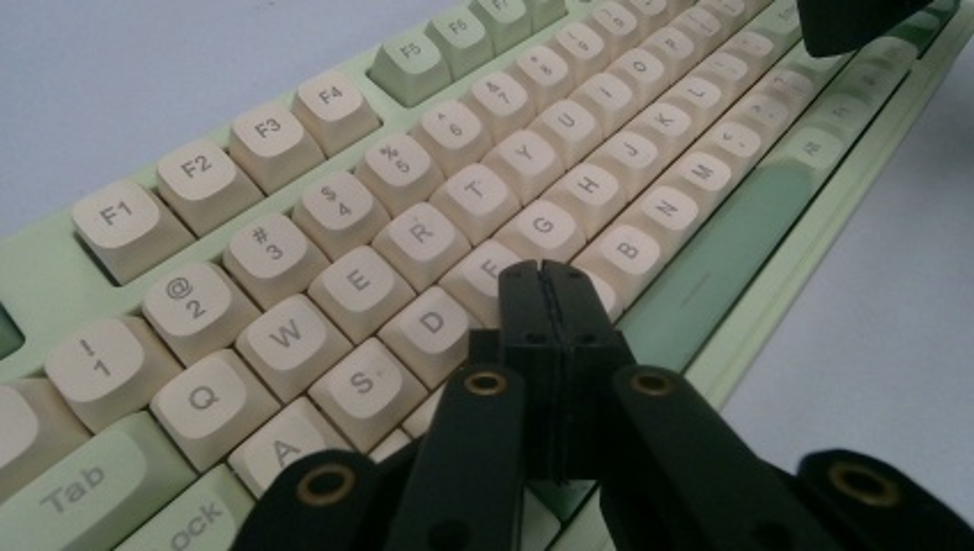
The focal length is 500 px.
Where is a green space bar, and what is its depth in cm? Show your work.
Location: (671, 320)
Edge pixels: (693, 239), (745, 284)
Size in pixels = sqrt((745 - 693)**2 + (284 - 239)**2) = 69 px
Physical size ~ 1.7 cm
Depth = focal length * physical size / size in pixels = 500 * 1.7 / 69 = 12.3 cm
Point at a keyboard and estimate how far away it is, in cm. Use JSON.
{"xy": [628, 138], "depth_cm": 14.3}
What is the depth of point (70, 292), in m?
0.11
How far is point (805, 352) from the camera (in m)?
0.14
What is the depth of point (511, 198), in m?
0.13
